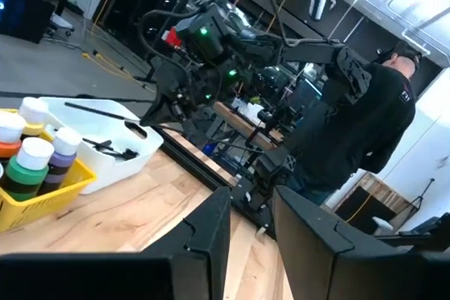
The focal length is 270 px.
What does the arm have to do, in the gripper's frame, to bring its fingertips to the yellow basket near (6, 213)? (Unit: cm) Answer: left by 22.9cm, down by 8.9cm, forward by 12.6cm
